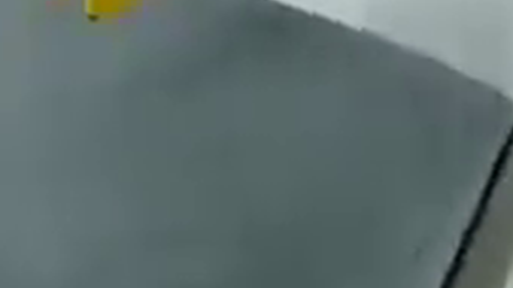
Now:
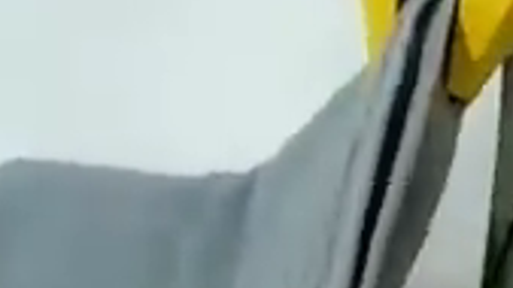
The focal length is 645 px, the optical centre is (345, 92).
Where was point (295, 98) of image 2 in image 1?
out of view
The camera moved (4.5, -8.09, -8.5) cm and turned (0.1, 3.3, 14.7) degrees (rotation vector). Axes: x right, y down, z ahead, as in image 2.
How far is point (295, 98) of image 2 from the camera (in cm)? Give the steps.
Same point in image 1: out of view, so can't triangulate
Estimated depth ≈ 39.2 cm
